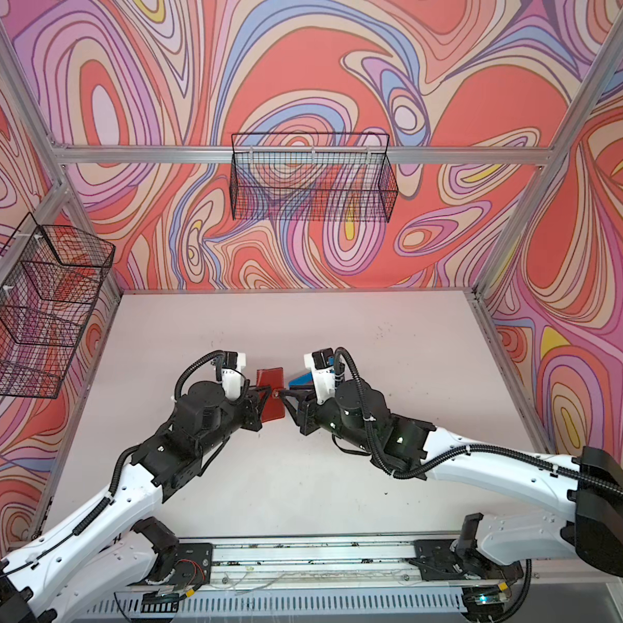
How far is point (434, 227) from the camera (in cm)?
112.0
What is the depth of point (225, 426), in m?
0.64
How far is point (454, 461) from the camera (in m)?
0.52
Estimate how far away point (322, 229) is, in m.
1.12
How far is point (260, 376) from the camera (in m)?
0.75
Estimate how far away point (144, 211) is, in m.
1.06
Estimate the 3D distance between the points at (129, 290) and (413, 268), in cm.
94.0
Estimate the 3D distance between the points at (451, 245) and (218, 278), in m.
0.74
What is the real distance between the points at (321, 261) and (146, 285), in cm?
58.3
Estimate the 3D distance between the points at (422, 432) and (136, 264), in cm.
98.8
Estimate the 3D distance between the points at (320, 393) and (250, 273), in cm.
66.8
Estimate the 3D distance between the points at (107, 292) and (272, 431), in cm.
84.0
